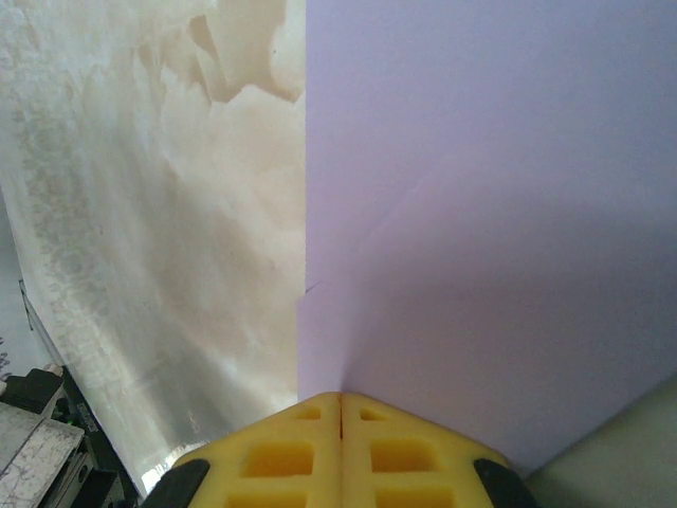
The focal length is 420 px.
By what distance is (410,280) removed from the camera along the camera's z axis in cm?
7.3

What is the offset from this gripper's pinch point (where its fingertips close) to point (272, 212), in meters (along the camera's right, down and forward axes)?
(-0.016, -0.046, 0.005)

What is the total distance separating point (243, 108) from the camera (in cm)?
9.7

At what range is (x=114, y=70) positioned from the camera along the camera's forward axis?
0.15 meters

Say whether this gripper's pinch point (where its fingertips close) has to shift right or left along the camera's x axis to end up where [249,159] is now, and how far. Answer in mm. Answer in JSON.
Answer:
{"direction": "left", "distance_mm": 22}

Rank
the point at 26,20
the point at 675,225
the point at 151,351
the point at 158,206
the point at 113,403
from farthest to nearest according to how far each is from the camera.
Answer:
1. the point at 113,403
2. the point at 26,20
3. the point at 151,351
4. the point at 158,206
5. the point at 675,225

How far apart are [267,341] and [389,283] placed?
0.165 feet

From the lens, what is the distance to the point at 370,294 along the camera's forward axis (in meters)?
0.08

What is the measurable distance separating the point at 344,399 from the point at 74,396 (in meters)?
0.40

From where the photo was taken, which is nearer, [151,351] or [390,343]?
[390,343]

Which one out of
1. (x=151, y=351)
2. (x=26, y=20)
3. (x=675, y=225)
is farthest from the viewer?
(x=26, y=20)

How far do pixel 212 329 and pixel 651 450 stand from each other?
11.9 centimetres

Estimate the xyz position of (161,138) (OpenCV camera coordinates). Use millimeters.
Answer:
(-57, -39, 134)

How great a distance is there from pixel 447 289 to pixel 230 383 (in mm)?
96

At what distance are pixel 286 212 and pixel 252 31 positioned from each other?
0.04 meters

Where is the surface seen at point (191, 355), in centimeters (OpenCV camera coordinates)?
(-5.6, 3.7, 15.7)

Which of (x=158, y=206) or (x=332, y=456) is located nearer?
(x=332, y=456)

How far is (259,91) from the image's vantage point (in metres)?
0.09

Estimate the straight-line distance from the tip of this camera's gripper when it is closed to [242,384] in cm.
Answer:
4.9

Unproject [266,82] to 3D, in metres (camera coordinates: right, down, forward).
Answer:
(-0.016, -0.038, 0.089)

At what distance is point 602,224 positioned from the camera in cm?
5.0

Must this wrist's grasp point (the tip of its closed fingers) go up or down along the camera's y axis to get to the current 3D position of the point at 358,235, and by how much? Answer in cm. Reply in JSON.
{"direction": "up", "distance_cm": 4.0}

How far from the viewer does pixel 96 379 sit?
0.31 meters

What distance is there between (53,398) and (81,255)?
7.00 inches

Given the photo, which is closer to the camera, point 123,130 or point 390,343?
point 390,343

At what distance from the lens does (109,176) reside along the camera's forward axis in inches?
7.13

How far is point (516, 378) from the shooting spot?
2.45 inches
